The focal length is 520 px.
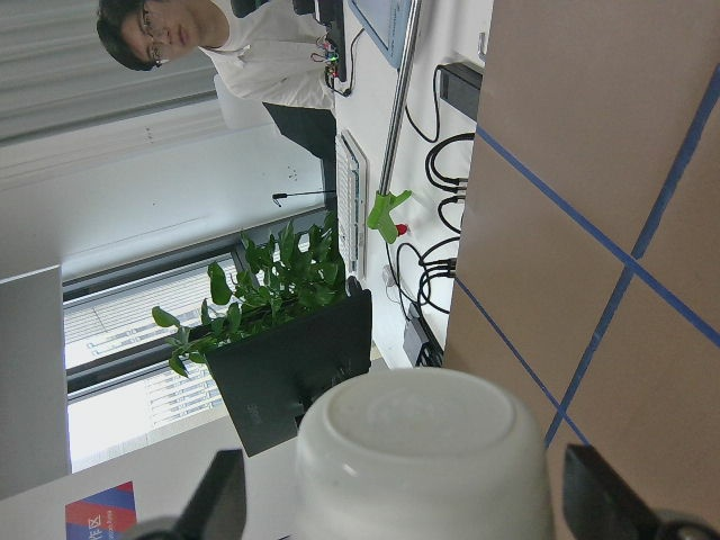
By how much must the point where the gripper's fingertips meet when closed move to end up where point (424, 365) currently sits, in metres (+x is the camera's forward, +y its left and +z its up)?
(1.018, -0.128, -0.156)

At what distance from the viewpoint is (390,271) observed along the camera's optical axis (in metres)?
1.240

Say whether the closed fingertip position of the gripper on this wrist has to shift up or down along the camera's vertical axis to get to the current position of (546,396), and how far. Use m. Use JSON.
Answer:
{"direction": "down", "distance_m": 0.094}

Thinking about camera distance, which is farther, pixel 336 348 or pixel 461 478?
pixel 336 348

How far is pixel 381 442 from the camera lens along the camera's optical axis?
0.120m

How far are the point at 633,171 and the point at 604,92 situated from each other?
65 mm

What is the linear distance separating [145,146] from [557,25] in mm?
3366

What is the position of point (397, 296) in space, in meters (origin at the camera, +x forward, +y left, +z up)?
(1.252, -0.084, -0.063)

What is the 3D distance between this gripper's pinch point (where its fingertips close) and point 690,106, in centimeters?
32.0

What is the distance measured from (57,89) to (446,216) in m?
3.023

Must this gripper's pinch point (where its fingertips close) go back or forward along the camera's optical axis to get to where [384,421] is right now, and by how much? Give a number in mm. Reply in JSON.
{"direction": "back", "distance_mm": 35}

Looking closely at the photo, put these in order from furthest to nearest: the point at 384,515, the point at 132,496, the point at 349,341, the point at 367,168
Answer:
the point at 132,496 > the point at 367,168 > the point at 349,341 > the point at 384,515

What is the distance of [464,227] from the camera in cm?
68.5

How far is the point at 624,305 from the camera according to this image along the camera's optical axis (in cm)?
45.6

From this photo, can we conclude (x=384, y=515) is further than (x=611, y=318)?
No

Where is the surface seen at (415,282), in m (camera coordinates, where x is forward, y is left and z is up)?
(1.120, -0.114, -0.028)

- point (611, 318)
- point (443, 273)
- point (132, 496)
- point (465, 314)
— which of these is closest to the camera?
point (611, 318)

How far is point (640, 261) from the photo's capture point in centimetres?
42.4

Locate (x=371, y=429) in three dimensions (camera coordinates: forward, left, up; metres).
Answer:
(0.123, -0.002, -0.037)

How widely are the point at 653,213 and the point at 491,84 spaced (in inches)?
8.61

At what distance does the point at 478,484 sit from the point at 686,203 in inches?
13.36

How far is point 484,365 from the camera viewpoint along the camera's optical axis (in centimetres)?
76.2

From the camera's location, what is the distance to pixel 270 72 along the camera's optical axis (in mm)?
1444

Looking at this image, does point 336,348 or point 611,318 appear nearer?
point 611,318

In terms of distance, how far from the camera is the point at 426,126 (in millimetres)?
857

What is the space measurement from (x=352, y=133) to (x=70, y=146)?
8.760 feet

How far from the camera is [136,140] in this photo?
3.309 m
